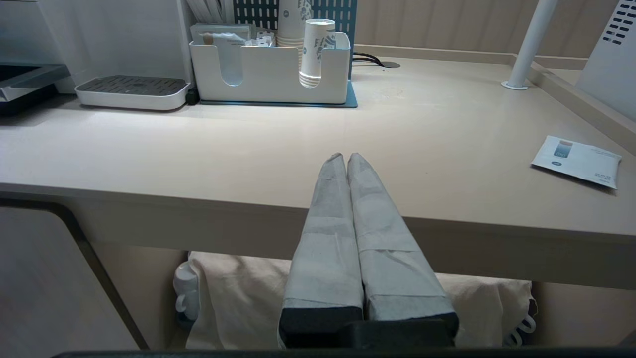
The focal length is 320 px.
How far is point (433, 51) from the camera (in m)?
0.908
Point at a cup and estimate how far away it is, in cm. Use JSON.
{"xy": [319, 41], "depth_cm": 56.0}
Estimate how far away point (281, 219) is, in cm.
38.6
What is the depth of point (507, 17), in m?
0.855
